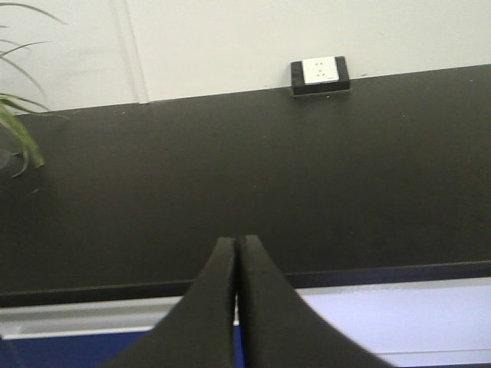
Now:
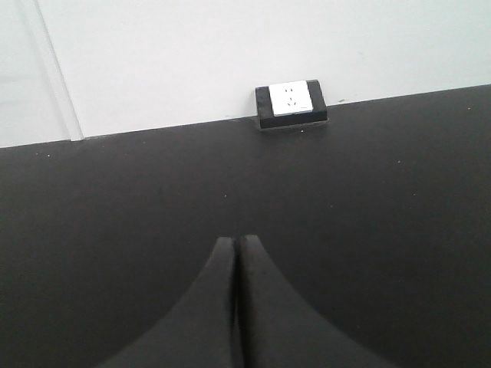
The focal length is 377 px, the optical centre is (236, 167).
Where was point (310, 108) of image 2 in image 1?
[336, 78]
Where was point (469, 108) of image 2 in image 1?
[470, 80]
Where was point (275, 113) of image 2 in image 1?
[306, 82]
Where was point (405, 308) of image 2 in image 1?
[389, 194]
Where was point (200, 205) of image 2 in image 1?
[246, 142]
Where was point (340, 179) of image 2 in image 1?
[355, 127]
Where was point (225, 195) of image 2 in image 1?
[265, 137]
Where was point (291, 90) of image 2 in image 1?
[320, 63]
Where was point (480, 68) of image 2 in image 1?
[486, 49]
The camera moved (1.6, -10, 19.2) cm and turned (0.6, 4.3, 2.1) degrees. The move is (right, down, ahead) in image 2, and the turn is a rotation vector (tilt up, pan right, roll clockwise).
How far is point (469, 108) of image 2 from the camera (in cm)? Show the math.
Match in image 1: (470, 80)
Lens distortion: small
Corrected for the turn = (470, 80) rotated by (-0.6, -4.3, -2.1) degrees = (429, 80)
Disparity in x = 429 - 469 = -40 px
Pixels from centre = 429 - 236 = 193 px
Depth = (focal length × move right - pixels from centre × move ahead) / disparity = (377 × 1.6 - 193 × 19.2) / (-40) = (603.2 - 3705.6) / (-40) = -3102.4 / (-40) = 77.6 cm
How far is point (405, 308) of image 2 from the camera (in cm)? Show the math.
Match in image 1: (389, 194)
Lens distortion: small
Corrected for the turn = (389, 194) rotated by (-0.6, -4.3, -2.1) degrees = (358, 192)
Disparity in y = 192 - 308 = -116 px
Pixels from centre = 192 - 167 = 25 px
Depth = (focal length × move down - pixels from centre × move ahead) / disparity = (377 × (-10) - 25 × 19.2) / (-116) = (-3770 - 480) / (-116) = -4250 / (-116) = 36.6 cm
